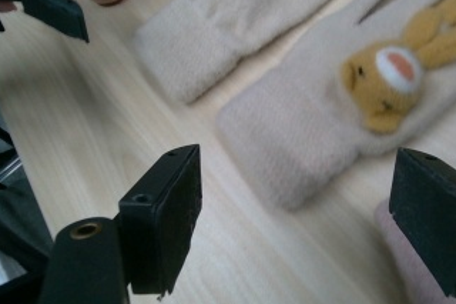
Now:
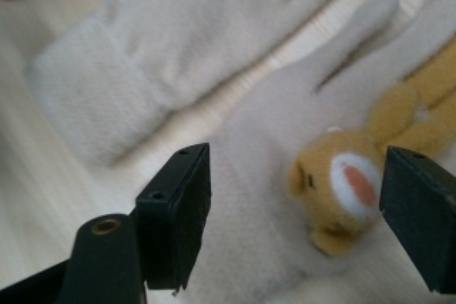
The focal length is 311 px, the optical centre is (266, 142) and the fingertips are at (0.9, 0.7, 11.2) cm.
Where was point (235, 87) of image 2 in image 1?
[290, 39]
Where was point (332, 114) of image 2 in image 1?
[372, 35]
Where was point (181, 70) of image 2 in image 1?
[249, 26]
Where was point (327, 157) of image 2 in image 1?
[373, 53]
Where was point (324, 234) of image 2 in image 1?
[374, 117]
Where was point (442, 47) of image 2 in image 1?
out of view
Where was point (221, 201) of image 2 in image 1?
[287, 106]
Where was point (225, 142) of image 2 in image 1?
[286, 69]
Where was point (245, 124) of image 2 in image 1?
[302, 55]
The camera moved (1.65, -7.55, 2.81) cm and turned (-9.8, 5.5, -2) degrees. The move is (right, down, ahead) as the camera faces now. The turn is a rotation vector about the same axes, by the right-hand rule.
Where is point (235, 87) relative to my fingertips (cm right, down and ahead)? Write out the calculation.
In image 1: (290, 39)
Lens distortion: small
Without the rotation = (290, 39) rotated by (9.8, -5.5, 2) degrees = (266, -23)
Shift in y = -23 - 87 = -110 px
Pixels from centre = -23 - 142 = -165 px
Depth = (focal length · move down - pixels from centre · move ahead) / shift = (311 · (-7.55) - (-165) · 2.81) / (-110) = (-2348.05 - (-463.65)) / (-110) = -1884.4 / (-110) = 17.1 cm
Right of the camera = (x - centre x) · depth / focal length = (235 - 266) · 17.1 / 311 = -1.7 cm
Down from the camera = (y - centre y) · depth / focal length = (87 - 142) · 17.1 / 311 = -3.0 cm
Offset = (right, down, depth) - fingertips = (-1.7, -3.0, 17.1) - (0.9, 0.7, 11.2) = (-2.6, -3.7, 5.9) cm
Between the fingers? no
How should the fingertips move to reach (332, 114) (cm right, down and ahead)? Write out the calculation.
In image 1: (372, 35)
Lens distortion: small
Without the rotation = (372, 35) rotated by (9.8, -5.5, 2) degrees = (351, -21)
Shift in y = -21 - 114 = -135 px
Pixels from centre = -21 - 142 = -163 px
Depth = (focal length · move down - pixels from centre · move ahead) / shift = (311 · (-7.55) - (-163) · 2.81) / (-135) = (-2348.05 - (-458.03)) / (-135) = -1890.02 / (-135) = 14.0 cm
Right of the camera = (x - centre x) · depth / focal length = (332 - 266) · 14.0 / 311 = 3.0 cm
Down from the camera = (y - centre y) · depth / focal length = (114 - 142) · 14.0 / 311 = -1.3 cm
Offset = (right, down, depth) - fingertips = (3.0, -1.3, 14.0) - (0.9, 0.7, 11.2) = (2.1, -2.0, 2.8) cm
Between the fingers? no
